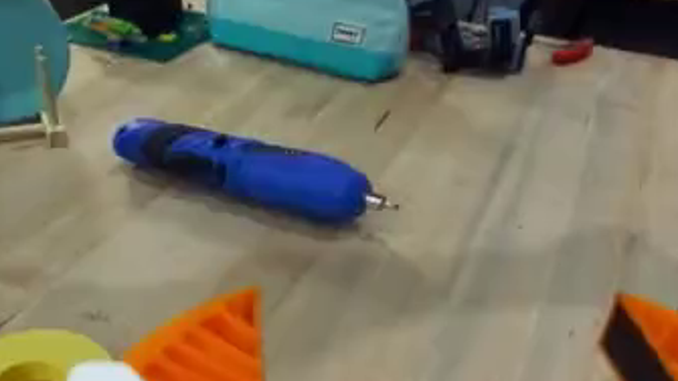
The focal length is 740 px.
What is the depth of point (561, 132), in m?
0.675
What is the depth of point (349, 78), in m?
0.766
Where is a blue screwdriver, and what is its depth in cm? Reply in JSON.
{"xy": [298, 181], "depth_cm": 51.4}
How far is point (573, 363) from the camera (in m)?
0.423
